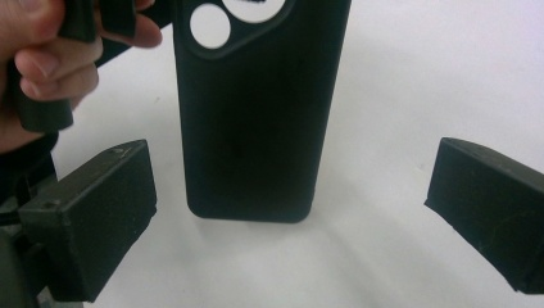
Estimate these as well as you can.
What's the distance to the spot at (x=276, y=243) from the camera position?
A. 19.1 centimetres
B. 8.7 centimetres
A
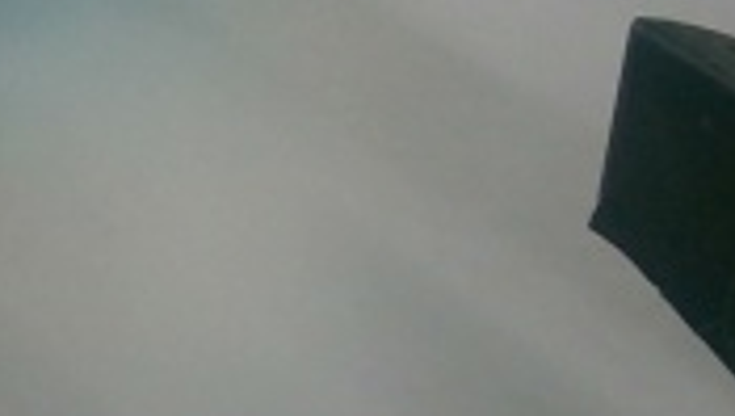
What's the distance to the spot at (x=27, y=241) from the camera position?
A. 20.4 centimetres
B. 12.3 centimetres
A
